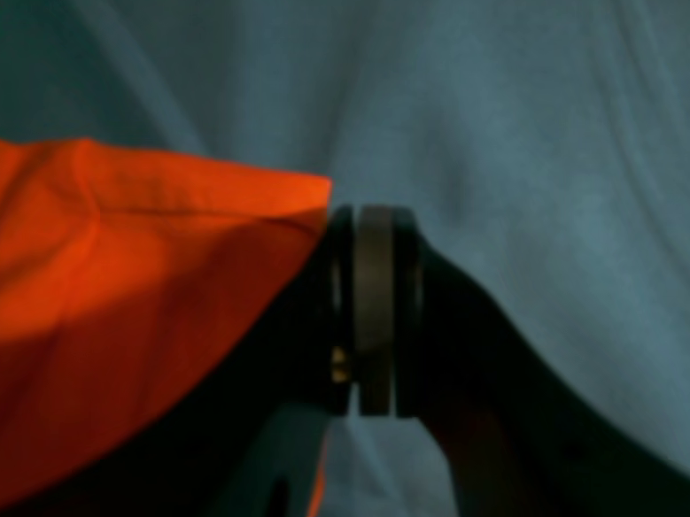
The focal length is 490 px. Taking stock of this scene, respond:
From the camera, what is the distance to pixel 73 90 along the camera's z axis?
0.559 feet

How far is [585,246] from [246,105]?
0.122 meters

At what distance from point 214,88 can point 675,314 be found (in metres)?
0.171

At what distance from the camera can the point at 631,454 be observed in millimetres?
52

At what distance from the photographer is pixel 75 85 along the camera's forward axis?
17.0cm

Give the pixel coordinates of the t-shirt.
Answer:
(38, 285)

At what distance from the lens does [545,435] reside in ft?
0.182

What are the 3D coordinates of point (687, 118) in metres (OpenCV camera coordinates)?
(0.113, -0.046, 0.151)

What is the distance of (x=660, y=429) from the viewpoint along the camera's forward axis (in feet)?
0.506

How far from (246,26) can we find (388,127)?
57 millimetres

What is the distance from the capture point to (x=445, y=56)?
6.26 inches

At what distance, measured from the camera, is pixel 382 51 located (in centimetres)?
16.1

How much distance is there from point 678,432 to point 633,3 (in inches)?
5.66

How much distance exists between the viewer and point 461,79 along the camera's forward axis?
0.159 metres

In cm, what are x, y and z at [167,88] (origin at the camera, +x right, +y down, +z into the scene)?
(-5.8, -5.7, 16.8)
